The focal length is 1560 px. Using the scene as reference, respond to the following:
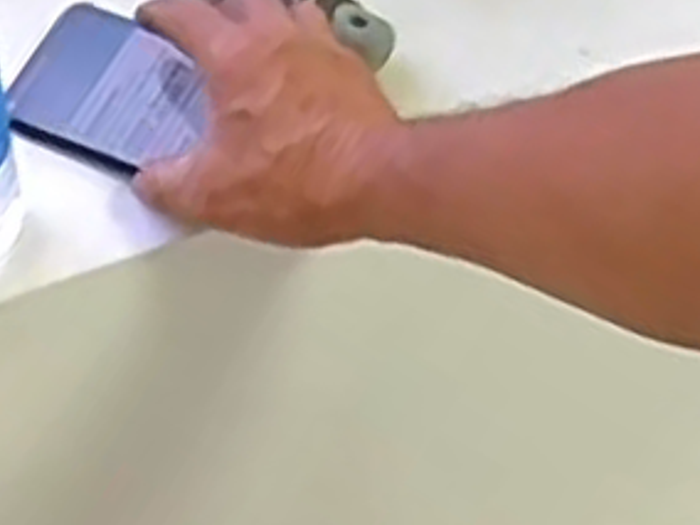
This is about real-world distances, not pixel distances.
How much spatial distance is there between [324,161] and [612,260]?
0.155 metres

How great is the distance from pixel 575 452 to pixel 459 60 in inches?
12.97

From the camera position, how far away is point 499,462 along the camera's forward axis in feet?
3.227

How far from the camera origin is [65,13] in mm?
751

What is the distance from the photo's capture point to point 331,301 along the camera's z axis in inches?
32.46

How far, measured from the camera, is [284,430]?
34.84 inches

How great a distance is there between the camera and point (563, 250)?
48.8 cm

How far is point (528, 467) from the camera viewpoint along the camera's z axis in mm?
996

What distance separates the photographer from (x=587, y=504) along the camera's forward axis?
103.2 cm

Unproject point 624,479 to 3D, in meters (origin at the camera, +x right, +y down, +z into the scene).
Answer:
(0.172, 0.136, 1.023)

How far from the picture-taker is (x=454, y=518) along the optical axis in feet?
3.302

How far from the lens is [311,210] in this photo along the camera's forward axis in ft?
1.982

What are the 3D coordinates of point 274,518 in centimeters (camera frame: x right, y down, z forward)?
(-4.5, 15.0, 93.1)

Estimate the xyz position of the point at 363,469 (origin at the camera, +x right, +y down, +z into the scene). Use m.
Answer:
(0.007, 0.121, 0.935)
